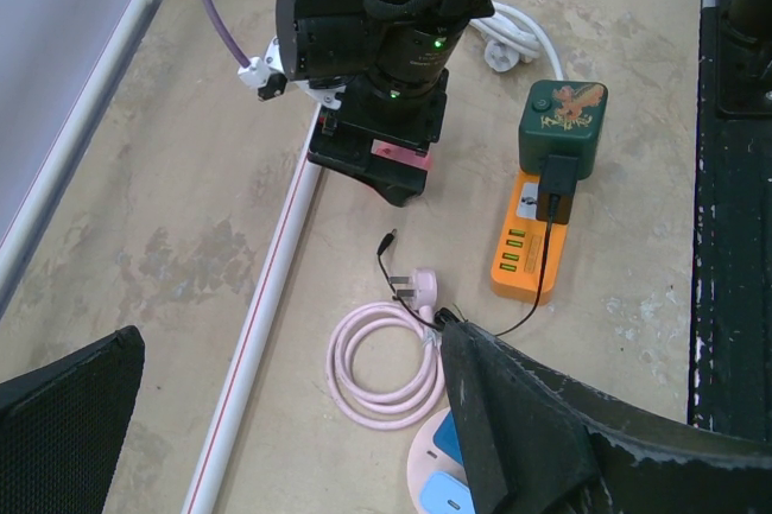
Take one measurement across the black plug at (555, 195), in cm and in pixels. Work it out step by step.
Real size ~ 5.0 cm
Opposite edges: (550, 220), (563, 156)
Size in pixels = sqrt((563 - 550)**2 + (220 - 156)**2) = 65 px
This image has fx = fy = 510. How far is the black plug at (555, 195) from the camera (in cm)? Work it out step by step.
Depth = focal length * real size / size in pixels = 510 * 5.0 / 65 = 39.2 cm
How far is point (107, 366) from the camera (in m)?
0.118
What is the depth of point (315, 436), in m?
0.435
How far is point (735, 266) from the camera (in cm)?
38.4
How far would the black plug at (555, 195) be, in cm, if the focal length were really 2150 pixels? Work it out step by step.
Depth = focal length * real size / size in pixels = 2150 * 5.0 / 65 = 165.4 cm
